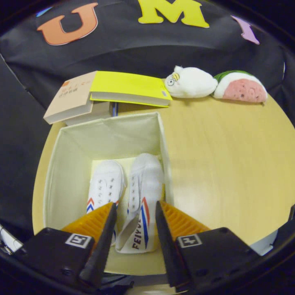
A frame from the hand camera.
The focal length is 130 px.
Query: Is it the tan book at pixel (73, 99) or the white plush toy at pixel (191, 82) that's closer to the camera?
Result: tan book
Query: Is it the yellow book at pixel (131, 88) or the open cream fabric storage box at pixel (65, 164) that's closer to the camera?
Result: open cream fabric storage box
Query: Is it point (228, 212) or point (171, 139) that's closer to the camera?
Result: point (228, 212)
Query: Is it point (210, 128) or point (52, 162) that's closer to the camera?
Result: point (52, 162)
Query: Is it point (210, 86) or point (189, 223) that's closer to the camera?
Result: point (189, 223)
Query: I want to know how far point (78, 172) is from the camera. Answer in meters. Just the number.
Result: 0.245
